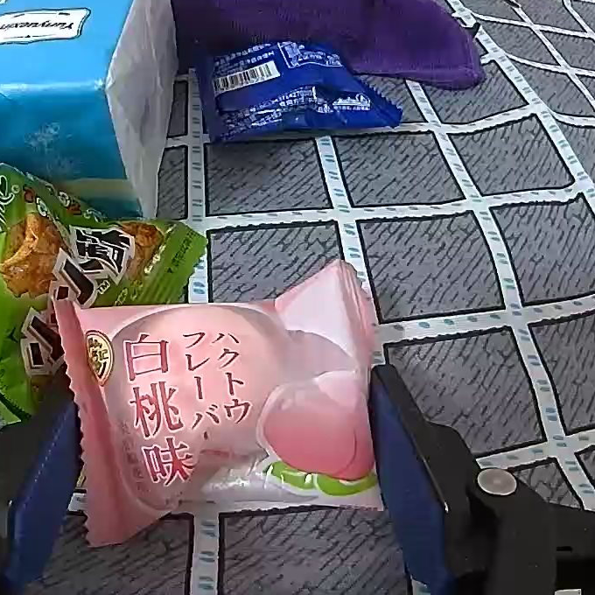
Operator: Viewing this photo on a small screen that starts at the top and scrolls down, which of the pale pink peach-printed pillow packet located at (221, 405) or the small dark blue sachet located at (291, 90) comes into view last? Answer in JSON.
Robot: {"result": "the pale pink peach-printed pillow packet"}
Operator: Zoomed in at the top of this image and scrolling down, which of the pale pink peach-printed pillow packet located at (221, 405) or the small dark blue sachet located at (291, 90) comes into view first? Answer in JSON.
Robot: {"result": "the small dark blue sachet"}
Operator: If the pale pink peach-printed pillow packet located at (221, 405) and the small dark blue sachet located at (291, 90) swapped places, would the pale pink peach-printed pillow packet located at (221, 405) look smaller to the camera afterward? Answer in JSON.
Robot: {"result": "yes"}
